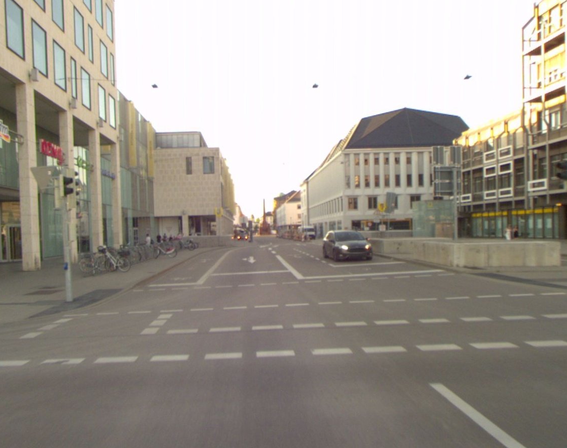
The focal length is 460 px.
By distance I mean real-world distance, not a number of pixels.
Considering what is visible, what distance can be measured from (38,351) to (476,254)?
45.8 ft

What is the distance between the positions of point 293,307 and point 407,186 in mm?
62415

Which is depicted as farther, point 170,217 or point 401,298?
point 170,217

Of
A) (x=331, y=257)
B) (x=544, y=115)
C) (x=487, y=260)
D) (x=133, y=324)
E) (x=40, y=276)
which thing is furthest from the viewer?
(x=544, y=115)

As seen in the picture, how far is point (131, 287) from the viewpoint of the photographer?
1511 cm

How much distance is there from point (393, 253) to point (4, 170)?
72.6 feet

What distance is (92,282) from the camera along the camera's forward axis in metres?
17.2

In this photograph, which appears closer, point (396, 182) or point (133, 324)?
point (133, 324)

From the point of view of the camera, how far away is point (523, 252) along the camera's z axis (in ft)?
53.5

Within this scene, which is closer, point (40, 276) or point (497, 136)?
point (40, 276)

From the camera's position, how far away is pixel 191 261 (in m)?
27.5

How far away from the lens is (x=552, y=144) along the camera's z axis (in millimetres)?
40060

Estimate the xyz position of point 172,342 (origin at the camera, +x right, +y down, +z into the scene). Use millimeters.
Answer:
(-1872, 1964, 7378)

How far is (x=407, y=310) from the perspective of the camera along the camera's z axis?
950 cm

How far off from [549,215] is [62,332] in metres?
46.5

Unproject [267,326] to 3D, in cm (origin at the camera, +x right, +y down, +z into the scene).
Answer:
(-34, 189, 838)

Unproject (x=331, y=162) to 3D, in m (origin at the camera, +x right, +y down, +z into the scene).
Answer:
(7.56, -10.30, 78.97)

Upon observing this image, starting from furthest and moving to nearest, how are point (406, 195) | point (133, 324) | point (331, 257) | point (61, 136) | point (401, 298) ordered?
point (406, 195) → point (61, 136) → point (331, 257) → point (401, 298) → point (133, 324)

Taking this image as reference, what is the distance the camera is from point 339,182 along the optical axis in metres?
71.4

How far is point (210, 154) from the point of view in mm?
67136

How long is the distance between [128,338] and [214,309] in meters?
2.99

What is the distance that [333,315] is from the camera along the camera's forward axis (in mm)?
9154

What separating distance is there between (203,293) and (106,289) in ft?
11.9
